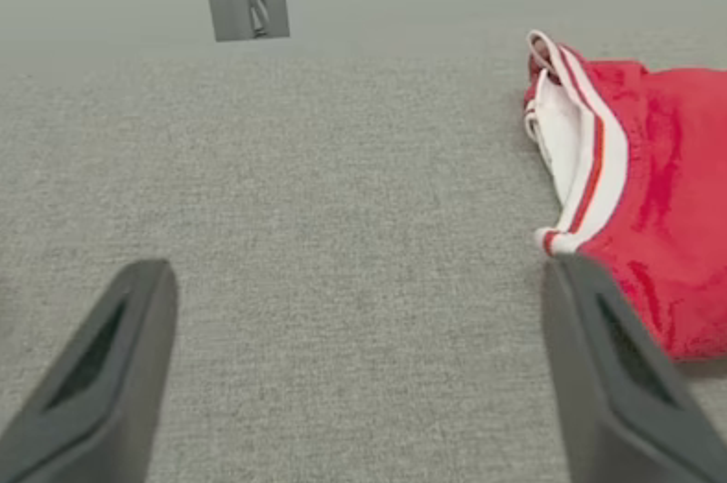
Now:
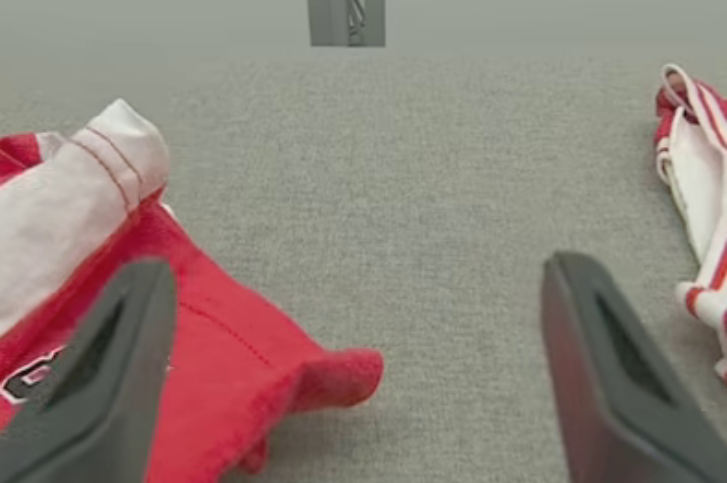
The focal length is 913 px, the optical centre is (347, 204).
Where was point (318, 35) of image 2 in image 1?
[220, 25]
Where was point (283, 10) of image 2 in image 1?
[181, 1]
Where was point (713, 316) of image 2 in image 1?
[565, 254]
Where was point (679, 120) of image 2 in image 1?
[544, 82]
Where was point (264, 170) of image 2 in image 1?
[154, 160]
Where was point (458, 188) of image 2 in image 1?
[342, 162]
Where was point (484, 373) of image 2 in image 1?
[363, 328]
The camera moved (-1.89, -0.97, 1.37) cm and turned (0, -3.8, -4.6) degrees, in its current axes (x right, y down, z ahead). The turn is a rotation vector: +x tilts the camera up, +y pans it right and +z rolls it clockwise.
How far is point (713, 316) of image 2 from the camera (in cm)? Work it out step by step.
In image 1: (565, 254)
Lens distortion: small
Without the rotation = (565, 254) rotated by (0, 3.8, 4.6) degrees = (625, 275)
Shift in x = 625 - 713 = -88 px
Pixels from centre = 625 - 347 = 278 px
Depth = (focal length × move right - pixels from centre × move ahead) / shift = (913 × (-1.89) - 278 × 1.37) / (-88) = (-1725.57 - 380.86) / (-88) = -2106.43 / (-88) = 23.9 cm
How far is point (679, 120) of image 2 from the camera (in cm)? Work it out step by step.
In image 1: (544, 82)
Lens distortion: small
Without the rotation = (544, 82) rotated by (0, 3.8, 4.6) degrees = (618, 99)
Shift in x = 618 - 679 = -61 px
Pixels from centre = 618 - 347 = 271 px
Depth = (focal length × move right - pixels from centre × move ahead) / shift = (913 × (-1.89) - 271 × 1.37) / (-61) = (-1725.57 - 371.27) / (-61) = -2096.84 / (-61) = 34.4 cm
